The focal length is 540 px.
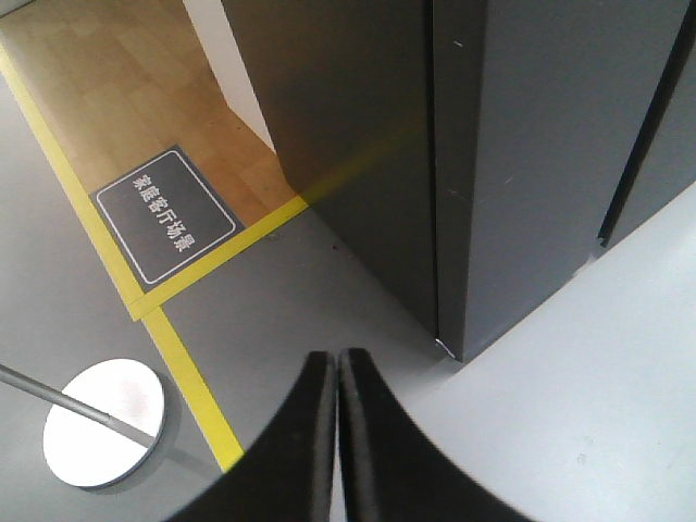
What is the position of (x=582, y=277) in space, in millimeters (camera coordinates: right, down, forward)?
(544, 90, 1179)

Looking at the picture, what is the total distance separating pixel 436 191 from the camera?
2.345ft

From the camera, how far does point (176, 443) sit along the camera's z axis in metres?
1.142

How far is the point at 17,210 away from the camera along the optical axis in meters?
1.630

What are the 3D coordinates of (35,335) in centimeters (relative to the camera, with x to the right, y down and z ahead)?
(-75.0, 24.9, 136.9)

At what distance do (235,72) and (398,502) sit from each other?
1.417 m

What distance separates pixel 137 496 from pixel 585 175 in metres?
1.033

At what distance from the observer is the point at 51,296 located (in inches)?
56.11

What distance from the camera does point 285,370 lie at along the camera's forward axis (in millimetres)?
1183

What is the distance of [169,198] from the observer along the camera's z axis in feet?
5.027

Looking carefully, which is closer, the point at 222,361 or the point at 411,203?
the point at 411,203

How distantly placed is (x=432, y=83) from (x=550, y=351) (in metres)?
0.737

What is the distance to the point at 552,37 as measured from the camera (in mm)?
536

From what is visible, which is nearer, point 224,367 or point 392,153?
point 392,153

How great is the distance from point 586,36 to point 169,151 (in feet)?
4.304

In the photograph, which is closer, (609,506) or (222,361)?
(609,506)

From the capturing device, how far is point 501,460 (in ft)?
3.314

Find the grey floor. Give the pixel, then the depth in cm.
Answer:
[544, 371], 108.2 cm
